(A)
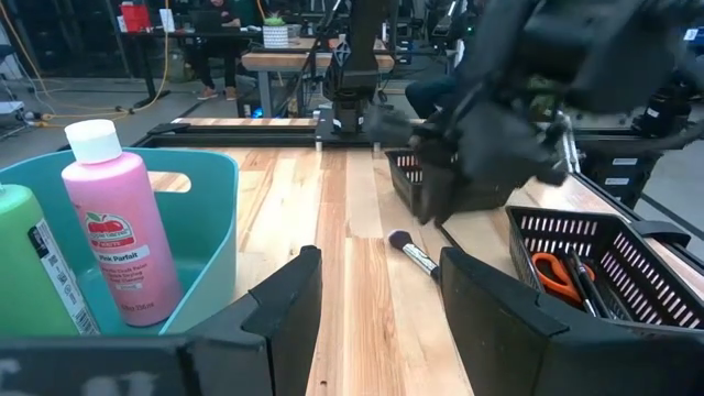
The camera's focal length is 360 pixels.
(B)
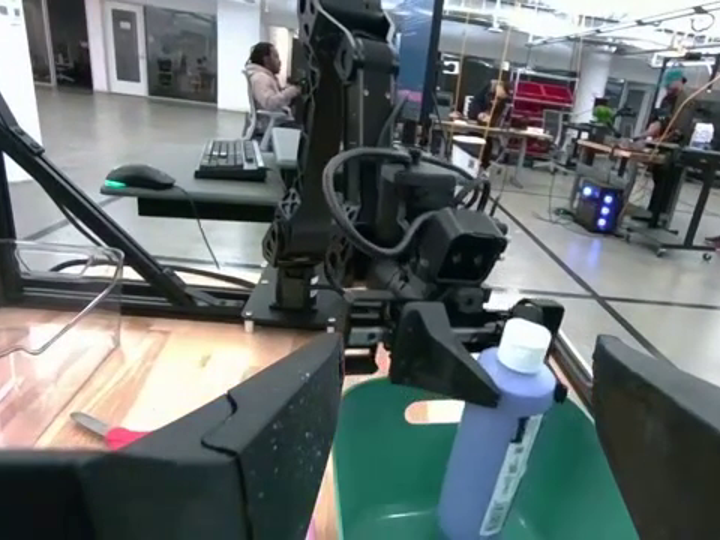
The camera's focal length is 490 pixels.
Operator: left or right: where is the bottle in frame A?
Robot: Left
